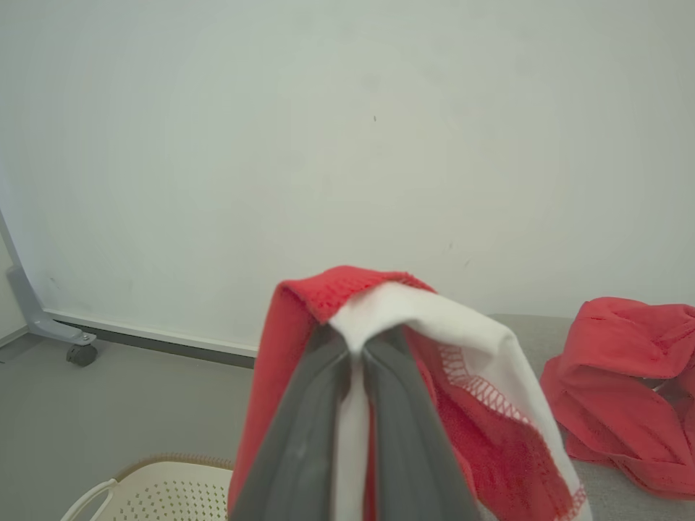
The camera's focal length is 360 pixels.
From the camera, how far is pixel column 530, row 20 (inches)?
19.2

Please give distance of the cloth located at column 298, row 310 from pixel column 596, row 394. Use inches.
11.3

How far from the camera would you say pixel column 229, row 220 is (inches)?
29.4

What's the camera's distance to the cloth located at column 298, row 310 (inches)?
4.0

How far back from the lens is pixel column 25, row 95 (inches)?
30.7

I'm trying to figure out if pixel column 99, row 359 or pixel column 691, row 126 is closer to the camera. Which?
pixel column 691, row 126

Estimate depth: pixel column 596, row 394. Use inches.
10.4

